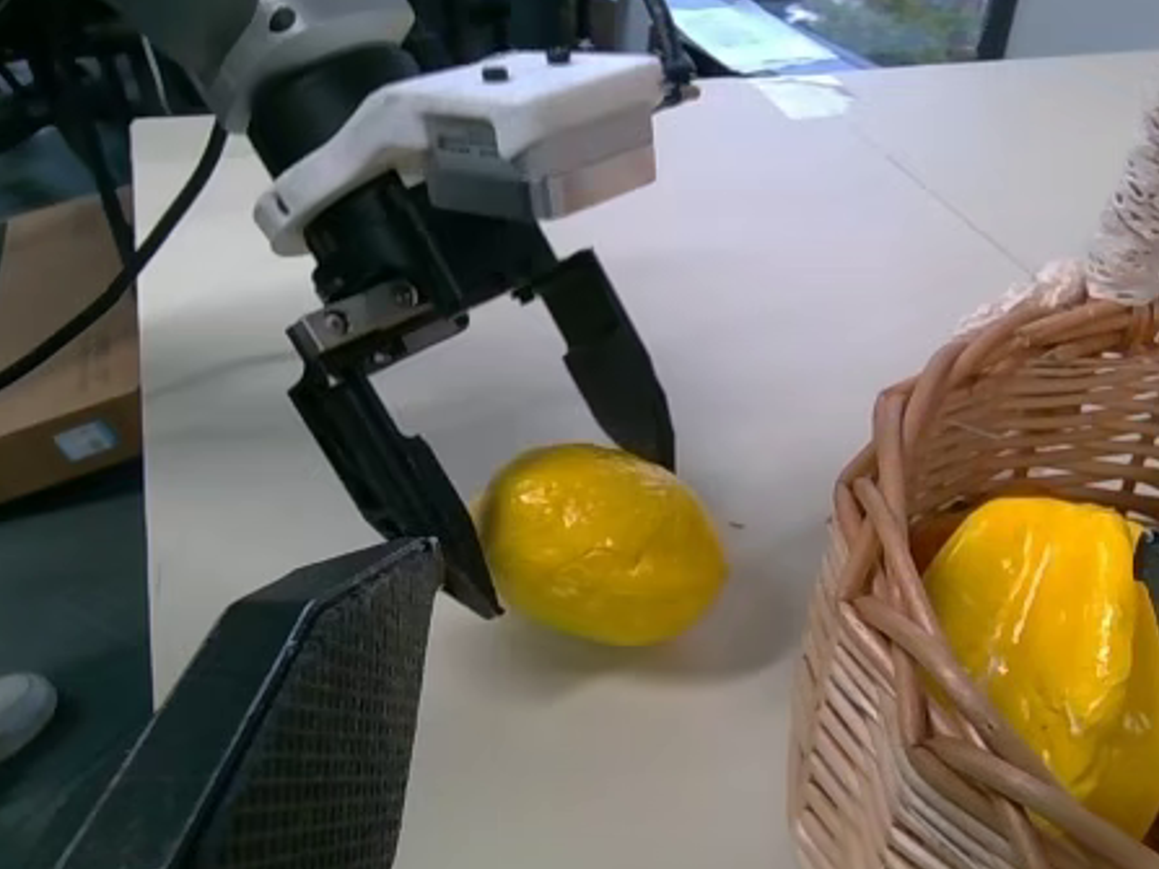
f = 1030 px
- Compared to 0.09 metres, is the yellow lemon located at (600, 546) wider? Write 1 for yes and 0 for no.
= 0
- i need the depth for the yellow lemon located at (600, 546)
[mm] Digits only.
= 260
